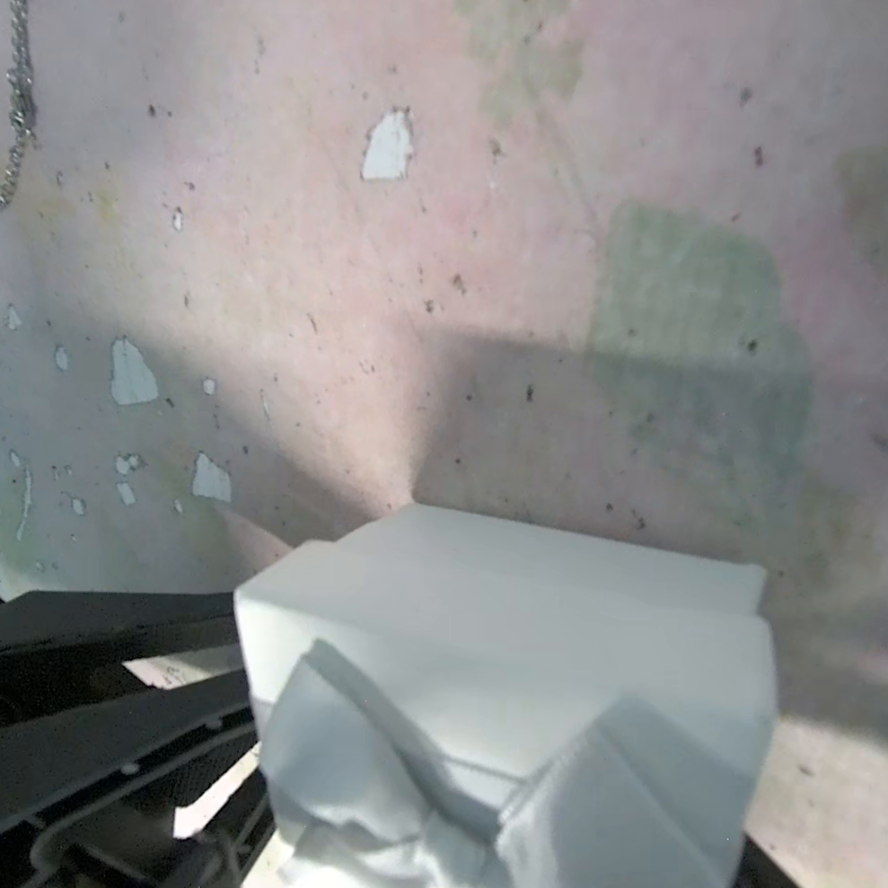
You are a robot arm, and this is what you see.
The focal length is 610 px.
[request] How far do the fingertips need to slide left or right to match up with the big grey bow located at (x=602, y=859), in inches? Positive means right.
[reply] +0.7
